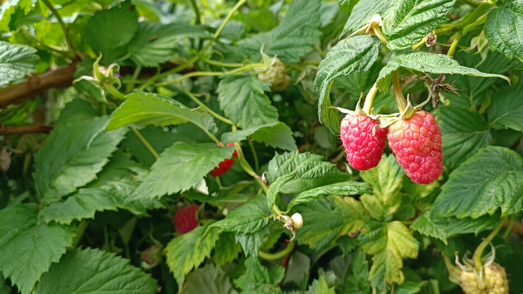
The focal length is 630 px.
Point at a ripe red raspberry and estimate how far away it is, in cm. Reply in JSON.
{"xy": [418, 147], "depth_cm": 21.6}
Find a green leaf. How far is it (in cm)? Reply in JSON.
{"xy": [427, 66], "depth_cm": 20.7}
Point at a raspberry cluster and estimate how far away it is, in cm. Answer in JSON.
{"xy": [401, 141], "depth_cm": 21.8}
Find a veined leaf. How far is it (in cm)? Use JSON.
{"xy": [92, 287], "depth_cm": 29.8}
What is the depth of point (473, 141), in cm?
28.3
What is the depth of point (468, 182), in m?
0.267
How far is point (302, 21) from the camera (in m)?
0.334
